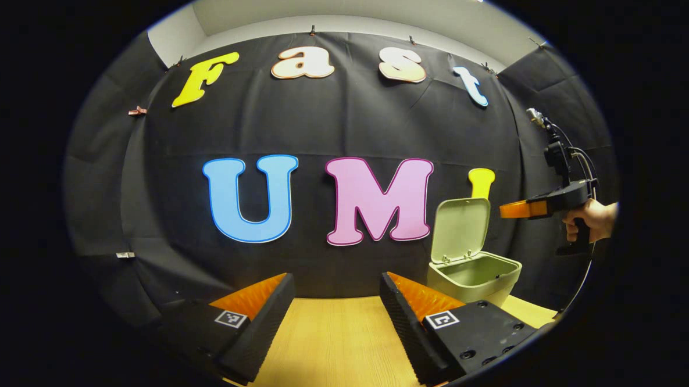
Q1. distance camera the spot at pixel (200, 187)
A1. about 50.1 centimetres

Q2. distance camera the spot at pixel (407, 127)
A2. about 58.2 centimetres

Q3. distance camera the pale green garbage bin at (475, 278)
A3. about 41.0 centimetres

Q4. distance camera the spot at pixel (461, 229)
A4. about 43.4 centimetres

Q5. distance camera the spot at pixel (424, 242)
A5. about 61.2 centimetres

Q6. distance camera the spot at pixel (418, 314)
A6. about 7.4 centimetres

Q7. Please report the distance between the lens and the spot at pixel (221, 143).
A7. about 50.2 centimetres

Q8. Distance of the spot at pixel (334, 291) from the lens?
A8. about 61.8 centimetres

